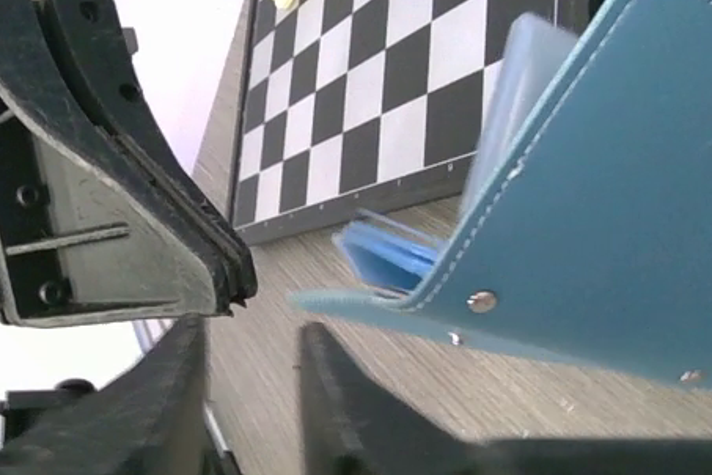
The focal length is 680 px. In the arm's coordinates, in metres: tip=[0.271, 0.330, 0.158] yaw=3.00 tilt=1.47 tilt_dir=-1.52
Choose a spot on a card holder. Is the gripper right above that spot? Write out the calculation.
Card holder: at (693, 217)
Where the gripper would land: (668, 407)
Offset right in the picture ≈ 0.058 m
Offset up in the picture ≈ 0.020 m
Picture right, in the arm's axes = (cos(yaw), sin(yaw)) = (cos(3.00), sin(3.00)) = (-0.990, 0.141)
Picture up, in the arm's axes = (-sin(yaw), cos(yaw)) = (-0.141, -0.990)
Move = offset right * picture right + offset up * picture up = 0.058 * (-0.990, 0.141) + 0.020 * (-0.141, -0.990) = (-0.060, -0.012) m
Goal = tip + move = (0.271, 0.330) + (-0.060, -0.012) = (0.211, 0.318) m
Length of the move = sqrt((-0.060)^2 + (-0.012)^2) = 0.061 m
Lined up (within 0.02 m)? 0.061 >= 0.02, so no
